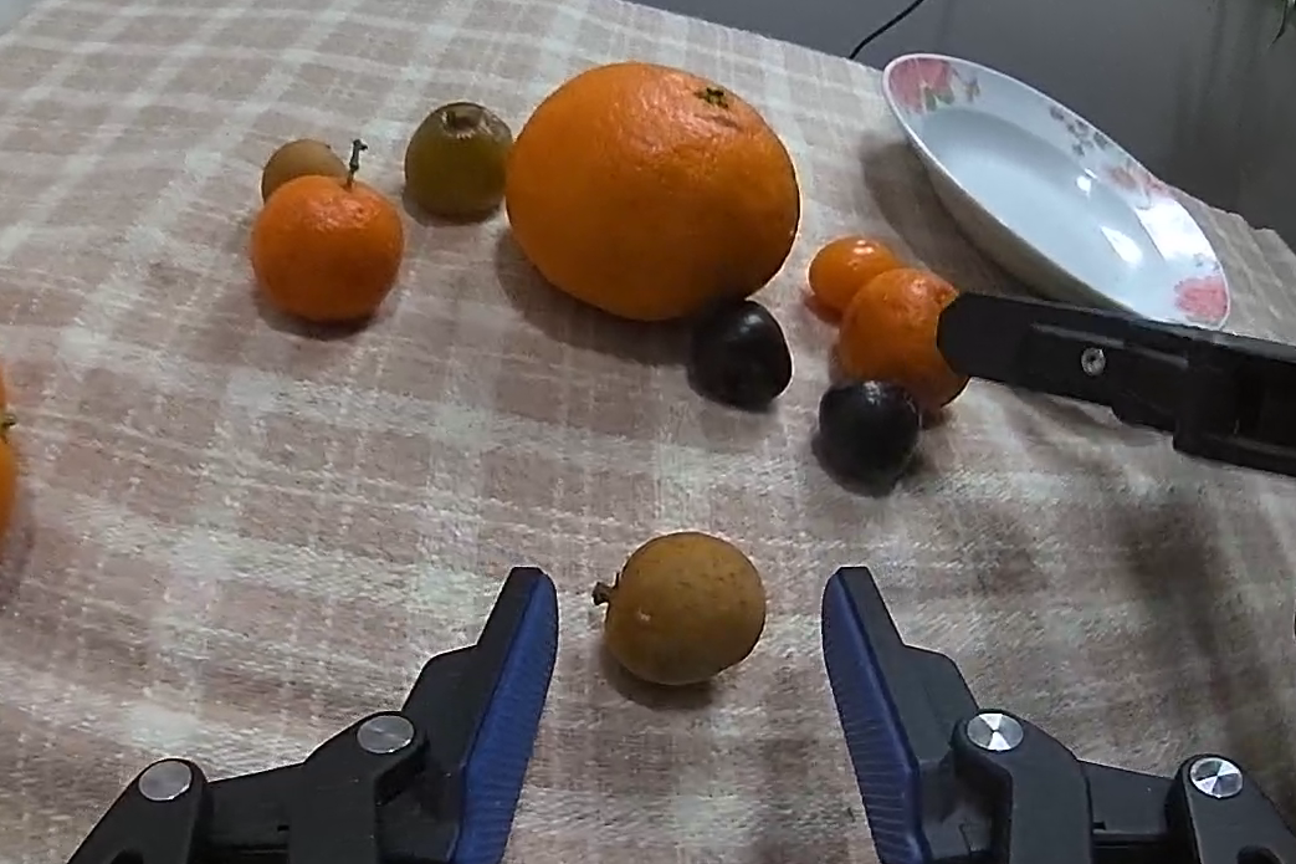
Query: What does the small brown fruit at (685, 607) measure across? I need it in centimeters.
Result: ~3.0 cm
Query: Between the small brown fruit at (685, 607) and the pink checked cloth at (208, 435), how far is it? I need it in centimeters.
Result: ~10.6 cm
Query: Work out which of the mandarin at (326, 246) and the small brown fruit at (685, 607) is closer to the camera.
Result: The small brown fruit
